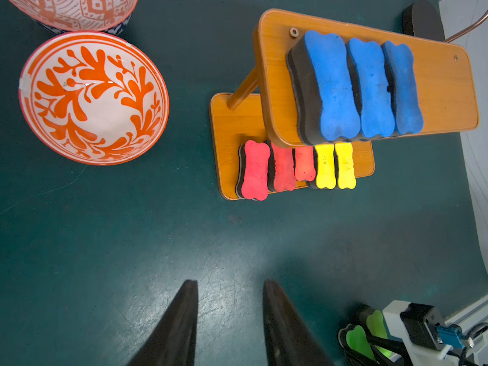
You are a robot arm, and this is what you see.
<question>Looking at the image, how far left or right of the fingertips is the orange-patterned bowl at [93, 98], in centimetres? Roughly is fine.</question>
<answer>14 centimetres left, approximately.</answer>
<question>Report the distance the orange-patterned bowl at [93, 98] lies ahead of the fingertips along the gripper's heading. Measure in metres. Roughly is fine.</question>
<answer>0.17 metres.</answer>
